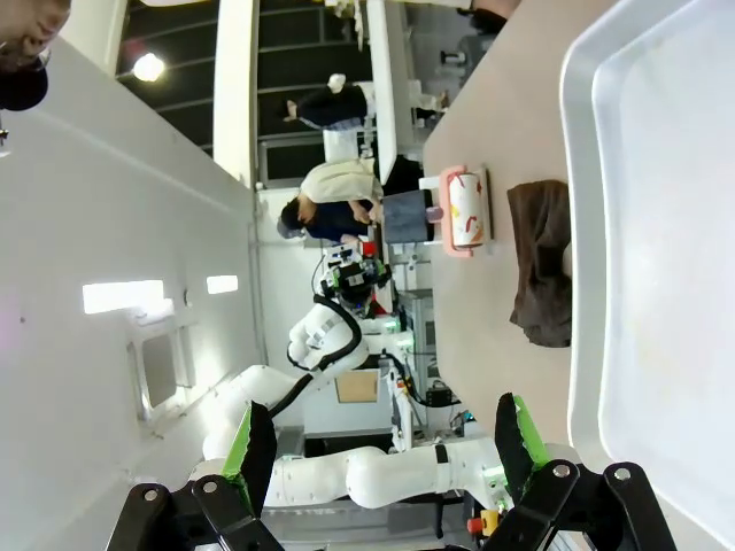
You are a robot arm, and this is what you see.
sensor-to-cloth at [542, 264] distance - 0.40 m
distance the surface at [242, 154] to the cloth at [542, 264] - 5.72 m
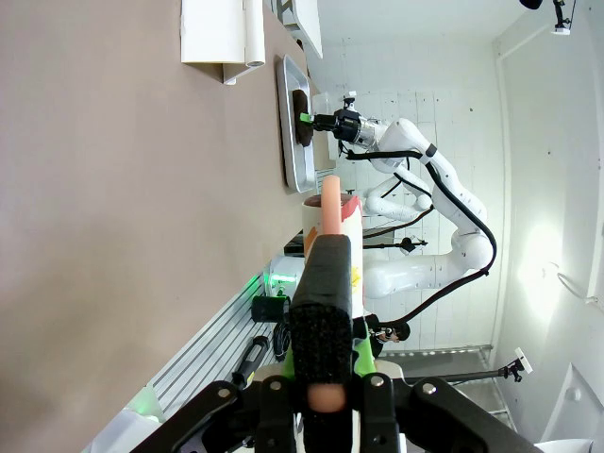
sensor-to-surface at [301, 335] distance - 0.11 m
distance the surface at [155, 232] to the surface at [383, 158] - 0.78 m
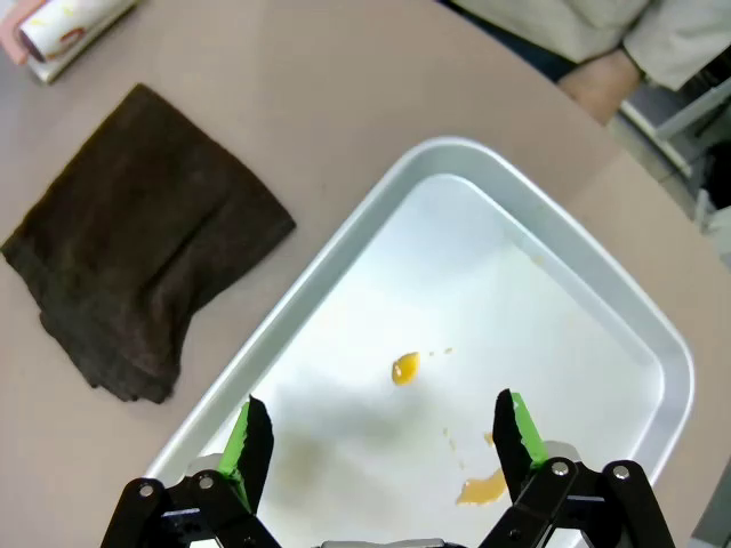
sensor-to-silver tray at [343, 287] distance - 0.25 m
distance the surface at [342, 472] to the folded dark brown cloth at [137, 287] - 0.17 m
